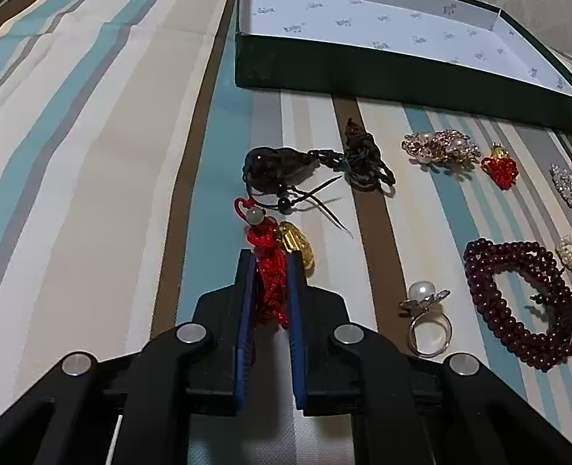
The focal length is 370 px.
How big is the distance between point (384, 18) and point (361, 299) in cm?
30.6

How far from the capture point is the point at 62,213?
5.51 inches

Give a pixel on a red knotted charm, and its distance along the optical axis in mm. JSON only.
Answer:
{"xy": [270, 282], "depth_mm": 126}

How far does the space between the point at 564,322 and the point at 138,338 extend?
0.181 m

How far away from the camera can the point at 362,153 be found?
17.8 cm

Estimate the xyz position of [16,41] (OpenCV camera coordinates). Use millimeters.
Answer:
(-221, -146, 211)

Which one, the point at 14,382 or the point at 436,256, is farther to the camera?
the point at 436,256

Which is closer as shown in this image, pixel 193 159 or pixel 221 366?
pixel 221 366

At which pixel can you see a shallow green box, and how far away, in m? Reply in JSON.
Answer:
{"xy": [392, 71], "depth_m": 0.207}

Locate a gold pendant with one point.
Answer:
[297,243]

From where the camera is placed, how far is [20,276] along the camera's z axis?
0.120 metres

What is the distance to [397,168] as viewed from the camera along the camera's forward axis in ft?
0.625

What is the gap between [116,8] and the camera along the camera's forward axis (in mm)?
259

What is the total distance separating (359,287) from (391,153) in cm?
8.8

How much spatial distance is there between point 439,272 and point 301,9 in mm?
274

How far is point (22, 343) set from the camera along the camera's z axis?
0.347ft

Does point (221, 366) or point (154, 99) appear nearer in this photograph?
point (221, 366)

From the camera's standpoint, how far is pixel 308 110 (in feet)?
0.680

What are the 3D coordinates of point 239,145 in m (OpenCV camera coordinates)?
(-0.023, -0.044, 0.181)

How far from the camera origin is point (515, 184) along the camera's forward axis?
0.201 metres
